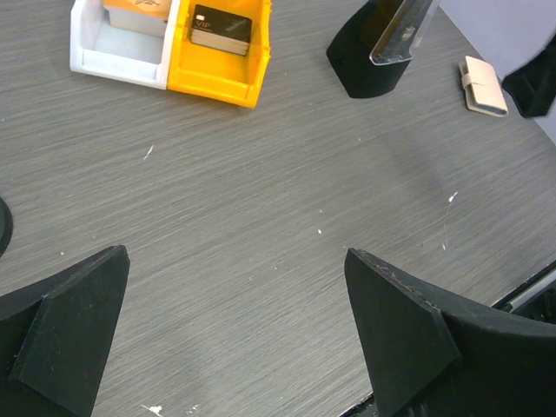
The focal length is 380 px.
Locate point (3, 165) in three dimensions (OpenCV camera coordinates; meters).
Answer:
(-0.311, -0.049, 0.396)

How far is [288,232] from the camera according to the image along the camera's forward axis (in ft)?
1.561

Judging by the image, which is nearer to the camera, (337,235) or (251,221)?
(251,221)

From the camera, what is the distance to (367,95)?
61.1 centimetres

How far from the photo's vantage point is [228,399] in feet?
1.241

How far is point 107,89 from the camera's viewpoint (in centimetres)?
47.6

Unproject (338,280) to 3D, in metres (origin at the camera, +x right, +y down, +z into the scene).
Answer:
(0.073, 0.088, 0.471)

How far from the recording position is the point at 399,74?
0.600 m

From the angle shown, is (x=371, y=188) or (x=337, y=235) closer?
(x=337, y=235)

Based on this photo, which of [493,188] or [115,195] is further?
[493,188]

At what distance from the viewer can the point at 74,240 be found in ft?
1.279

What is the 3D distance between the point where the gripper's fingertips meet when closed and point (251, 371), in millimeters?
292

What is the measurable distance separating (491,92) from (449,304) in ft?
2.372

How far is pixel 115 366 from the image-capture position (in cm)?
35.7

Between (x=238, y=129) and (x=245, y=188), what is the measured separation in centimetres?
9.1

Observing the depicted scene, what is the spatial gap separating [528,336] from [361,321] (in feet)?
0.244

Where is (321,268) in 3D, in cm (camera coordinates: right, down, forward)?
(5.2, 7.4, 47.1)

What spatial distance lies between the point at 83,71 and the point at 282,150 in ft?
0.905

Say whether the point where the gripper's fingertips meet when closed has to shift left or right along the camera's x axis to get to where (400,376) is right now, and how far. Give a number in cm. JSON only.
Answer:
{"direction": "right", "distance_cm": 5.0}

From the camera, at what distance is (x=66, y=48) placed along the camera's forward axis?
0.481 meters

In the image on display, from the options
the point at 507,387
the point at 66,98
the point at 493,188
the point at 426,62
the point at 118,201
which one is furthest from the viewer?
the point at 426,62

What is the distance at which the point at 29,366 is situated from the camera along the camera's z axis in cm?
7.6

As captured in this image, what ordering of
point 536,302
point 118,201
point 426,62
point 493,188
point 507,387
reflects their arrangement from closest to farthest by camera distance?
point 507,387 → point 118,201 → point 536,302 → point 493,188 → point 426,62

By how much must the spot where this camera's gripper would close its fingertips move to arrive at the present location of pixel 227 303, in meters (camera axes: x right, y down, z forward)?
(-0.040, 0.088, 0.268)

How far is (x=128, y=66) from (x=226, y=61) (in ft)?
0.503

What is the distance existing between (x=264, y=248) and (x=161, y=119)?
0.715ft

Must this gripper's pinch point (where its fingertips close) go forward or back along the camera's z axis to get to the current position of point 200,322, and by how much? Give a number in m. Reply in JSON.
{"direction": "forward", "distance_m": 0.251}
